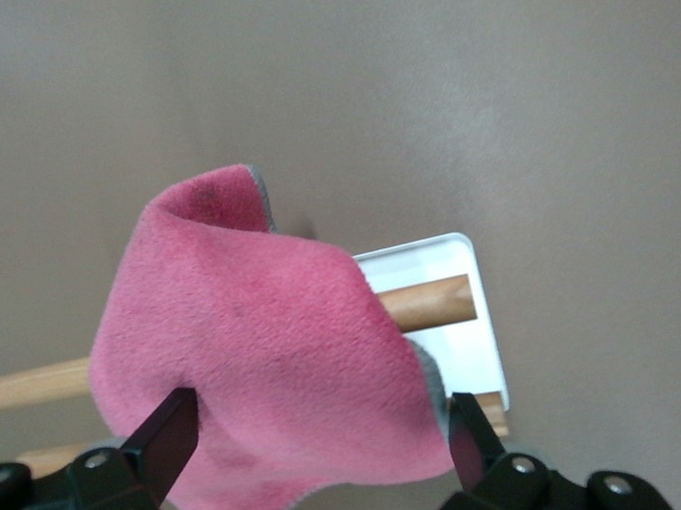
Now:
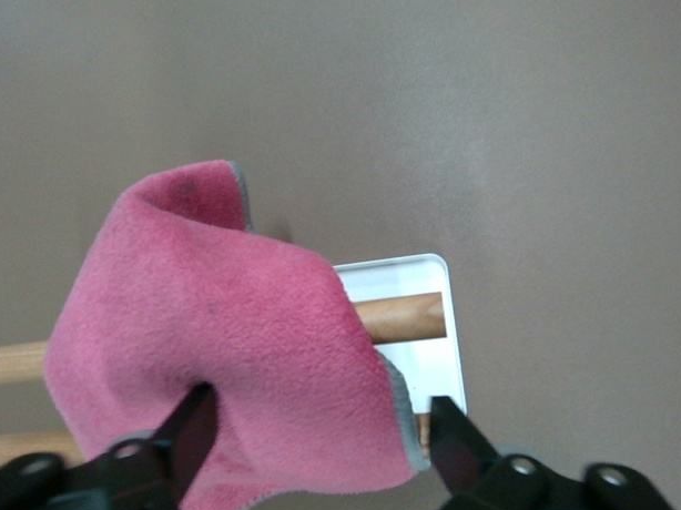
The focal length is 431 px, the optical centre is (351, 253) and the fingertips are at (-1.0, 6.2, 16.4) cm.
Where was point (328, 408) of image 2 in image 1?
[362, 401]
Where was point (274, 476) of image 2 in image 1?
[316, 471]
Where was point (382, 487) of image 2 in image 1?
[424, 475]
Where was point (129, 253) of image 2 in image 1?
[156, 263]
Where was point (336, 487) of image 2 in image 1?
[378, 477]
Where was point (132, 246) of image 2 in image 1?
[158, 257]
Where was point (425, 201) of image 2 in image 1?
[439, 177]
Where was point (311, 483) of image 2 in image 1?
[353, 476]
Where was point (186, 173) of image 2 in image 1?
[206, 180]
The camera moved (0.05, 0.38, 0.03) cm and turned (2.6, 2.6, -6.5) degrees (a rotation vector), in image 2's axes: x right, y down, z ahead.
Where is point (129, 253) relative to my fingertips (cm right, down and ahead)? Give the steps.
In image 1: (156, 263)
Lens distortion: small
Without the rotation = (156, 263) rotated by (-2.6, -2.6, 6.5) degrees = (131, 259)
Shift in y = 259 - 253 = 6 px, too small to triangulate
Depth ~ 14.8 cm
Right of the camera = (x - centre x) * depth / focal length = (129 - 351) * 14.8 / 431 = -7.6 cm
Down from the camera = (y - centre y) * depth / focal length = (253 - 253) * 14.8 / 431 = 0.0 cm
From the fingertips = (right, down, depth) - fingertips = (-7.6, 0.0, 14.8) - (-1.0, 6.2, 16.4) = (-6.6, -6.2, -1.6) cm
Would closing now pinch that exact spot? no
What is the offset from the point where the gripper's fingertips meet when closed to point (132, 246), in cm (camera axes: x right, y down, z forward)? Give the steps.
In image 1: (158, 257)
Lens distortion: small
Without the rotation = (158, 257) rotated by (-2.6, -2.6, 6.5) degrees = (134, 253)
Shift in y = 253 - 246 = 7 px, too small to triangulate
Depth ~ 14.9 cm
Right of the camera = (x - centre x) * depth / focal length = (132 - 351) * 14.9 / 431 = -7.6 cm
Down from the camera = (y - centre y) * depth / focal length = (246 - 253) * 14.9 / 431 = -0.2 cm
From the fingertips = (right, down, depth) - fingertips = (-7.6, -0.2, 14.9) - (-1.0, 6.2, 16.4) = (-6.6, -6.4, -1.5) cm
Would closing now pinch that exact spot? no
